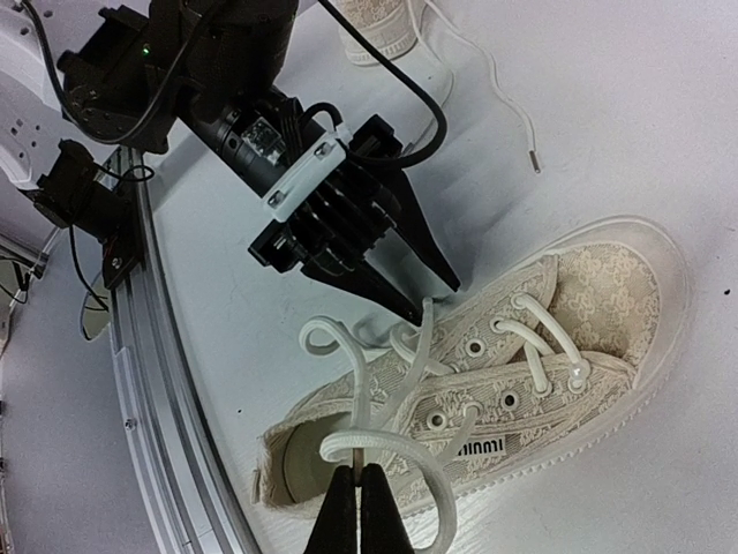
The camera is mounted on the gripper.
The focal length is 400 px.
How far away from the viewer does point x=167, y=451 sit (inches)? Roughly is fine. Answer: 11
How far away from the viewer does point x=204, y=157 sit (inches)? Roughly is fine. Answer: 18
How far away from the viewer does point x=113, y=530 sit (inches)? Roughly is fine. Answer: 11
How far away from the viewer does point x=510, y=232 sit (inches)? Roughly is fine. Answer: 10
